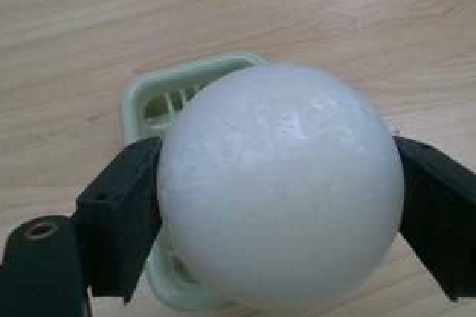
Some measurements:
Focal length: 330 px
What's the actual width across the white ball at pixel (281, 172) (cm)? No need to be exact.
Around 6 cm across.
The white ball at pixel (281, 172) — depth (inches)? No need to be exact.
Roughly 3 in.
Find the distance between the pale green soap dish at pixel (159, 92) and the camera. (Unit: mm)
Estimated at 186 mm.
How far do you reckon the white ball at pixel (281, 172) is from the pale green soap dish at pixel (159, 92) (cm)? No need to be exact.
My estimate is 13 cm.
